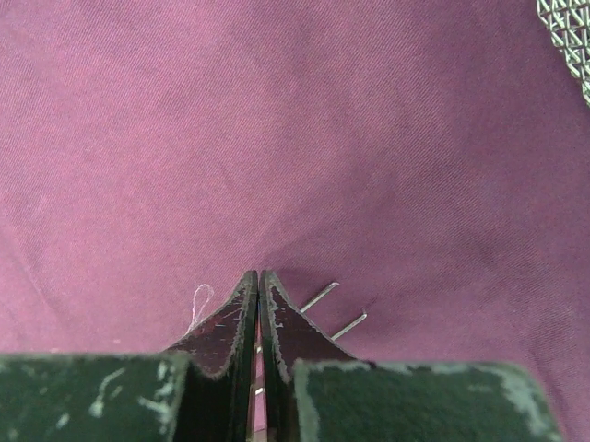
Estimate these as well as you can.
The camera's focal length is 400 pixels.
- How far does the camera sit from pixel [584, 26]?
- around 11.5 cm
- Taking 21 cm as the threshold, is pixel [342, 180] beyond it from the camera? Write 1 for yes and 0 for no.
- 0
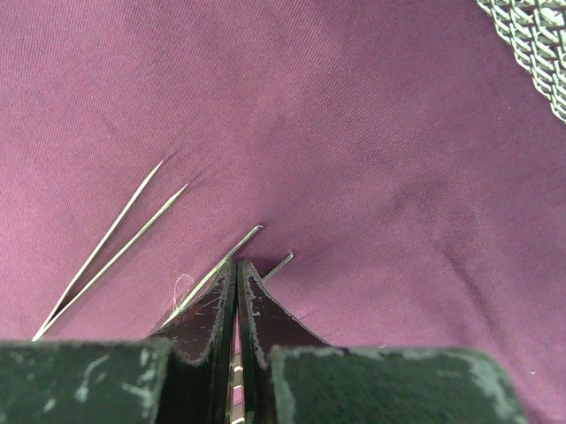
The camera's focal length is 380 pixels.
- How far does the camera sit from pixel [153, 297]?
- around 15.7 cm
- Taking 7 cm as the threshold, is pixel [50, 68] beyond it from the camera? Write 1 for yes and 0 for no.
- 1
